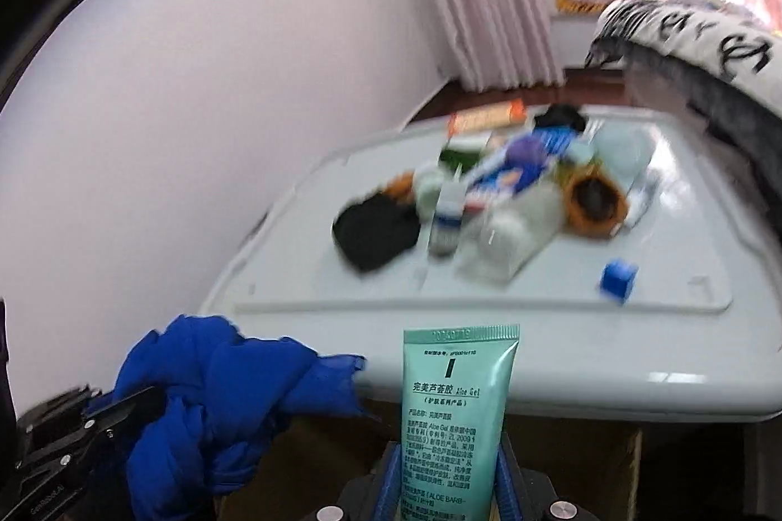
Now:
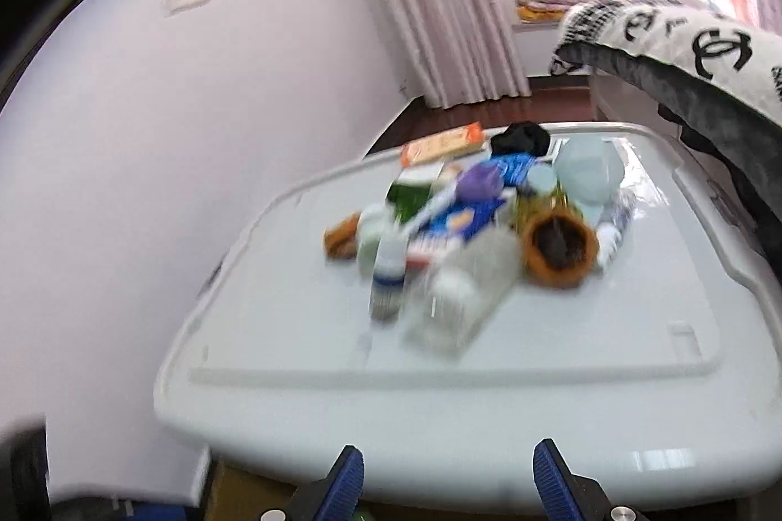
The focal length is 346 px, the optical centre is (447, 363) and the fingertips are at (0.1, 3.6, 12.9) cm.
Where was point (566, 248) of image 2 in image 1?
[601, 203]
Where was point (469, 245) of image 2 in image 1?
[519, 197]
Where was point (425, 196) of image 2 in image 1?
[475, 159]
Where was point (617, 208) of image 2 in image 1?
[645, 182]
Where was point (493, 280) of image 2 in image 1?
[540, 223]
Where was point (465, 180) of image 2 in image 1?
[515, 146]
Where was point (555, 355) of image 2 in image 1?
[589, 290]
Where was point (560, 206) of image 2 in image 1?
[597, 172]
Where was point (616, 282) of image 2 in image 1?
[642, 238]
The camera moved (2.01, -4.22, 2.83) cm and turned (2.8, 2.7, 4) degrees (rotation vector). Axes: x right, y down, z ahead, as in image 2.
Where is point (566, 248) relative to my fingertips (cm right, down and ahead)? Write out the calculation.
In image 1: (601, 203)
Lens distortion: too large to triangulate
Depth ≈ 20.6 cm
Right of the camera ≈ 7.7 cm
Down from the camera ≈ -7.5 cm
From the fingertips = (right, down, depth) − fingertips = (7.7, -7.5, 20.6) − (0.1, 3.6, 12.9) = (7.6, -11.1, 7.7) cm
Would the fingertips close on that exact spot? no
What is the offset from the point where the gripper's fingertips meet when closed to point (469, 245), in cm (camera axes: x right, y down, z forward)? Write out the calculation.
In image 1: (519, 197)
Lens distortion: too large to triangulate
Depth ≈ 21.9 cm
Right of the camera ≈ 1.4 cm
Down from the camera ≈ -7.8 cm
From the fingertips = (right, down, depth) − fingertips = (1.4, -7.8, 21.9) − (0.1, 3.6, 12.9) = (1.3, -11.4, 9.0) cm
Would the fingertips close on that exact spot? no
